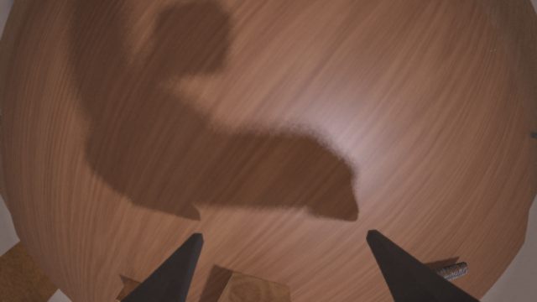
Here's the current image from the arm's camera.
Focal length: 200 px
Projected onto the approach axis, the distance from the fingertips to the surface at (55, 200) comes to 1.8 cm.
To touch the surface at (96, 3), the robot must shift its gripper 12.6 cm left, 14.5 cm up and 1.5 cm forward.
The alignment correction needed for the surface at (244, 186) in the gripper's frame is 2.2 cm left and 2.3 cm up.
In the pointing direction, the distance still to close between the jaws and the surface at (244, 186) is 1.5 cm.
